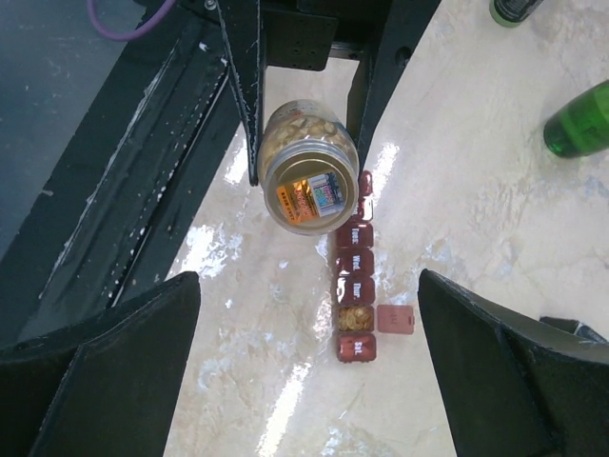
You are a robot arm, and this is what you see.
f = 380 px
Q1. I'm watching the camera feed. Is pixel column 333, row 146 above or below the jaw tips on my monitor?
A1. Above

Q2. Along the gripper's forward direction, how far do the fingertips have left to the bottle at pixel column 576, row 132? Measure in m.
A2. 0.269m

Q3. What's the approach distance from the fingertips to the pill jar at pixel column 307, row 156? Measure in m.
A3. 0.037m

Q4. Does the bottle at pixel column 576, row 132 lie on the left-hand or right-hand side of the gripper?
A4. Right

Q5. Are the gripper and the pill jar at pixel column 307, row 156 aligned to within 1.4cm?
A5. No

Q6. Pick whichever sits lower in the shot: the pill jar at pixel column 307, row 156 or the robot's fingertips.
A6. The robot's fingertips

